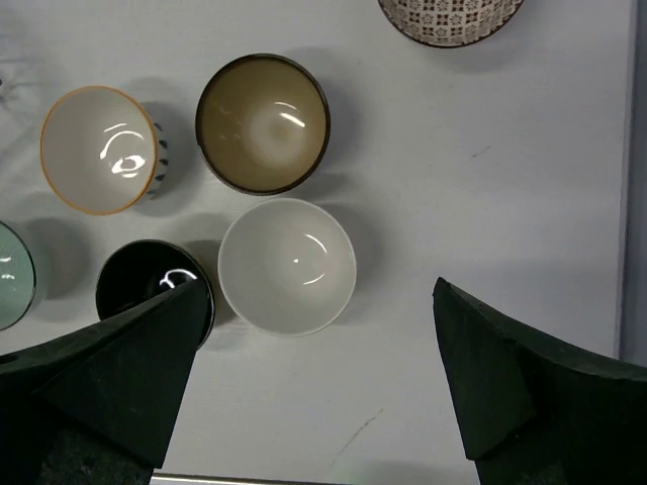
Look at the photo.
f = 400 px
To get to the orange-rimmed bowl at (104,161) in this view, which way must the brown lattice-patterned bowl at (432,22) slide, left or right? Answer: left
Tell me if the brown lattice-patterned bowl at (432,22) is up or down from the orange-rimmed bowl at (104,161) in this photo. Answer: up
